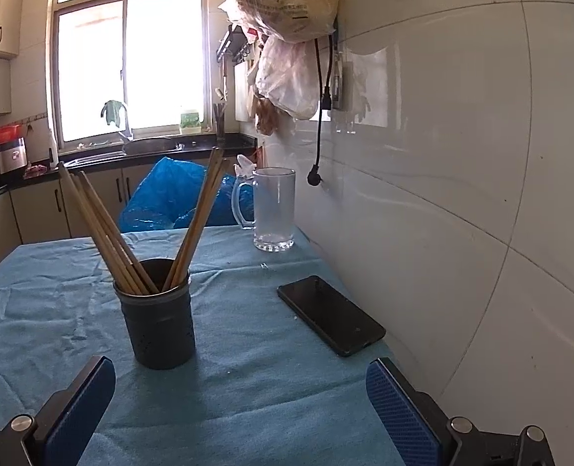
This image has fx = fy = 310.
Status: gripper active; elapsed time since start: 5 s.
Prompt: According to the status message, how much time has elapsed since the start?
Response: The elapsed time since the start is 5 s.

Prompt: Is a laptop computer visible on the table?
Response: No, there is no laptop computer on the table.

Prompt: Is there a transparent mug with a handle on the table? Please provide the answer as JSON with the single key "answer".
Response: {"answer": "yes"}

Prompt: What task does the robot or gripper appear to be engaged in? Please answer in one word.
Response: Grasping

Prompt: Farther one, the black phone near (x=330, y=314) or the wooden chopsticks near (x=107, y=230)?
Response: black phone

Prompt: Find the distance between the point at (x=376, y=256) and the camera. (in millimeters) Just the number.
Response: 596

